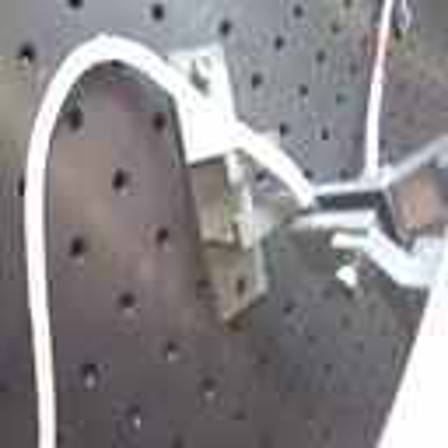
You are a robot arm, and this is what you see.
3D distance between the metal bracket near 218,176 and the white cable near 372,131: 0.118 meters
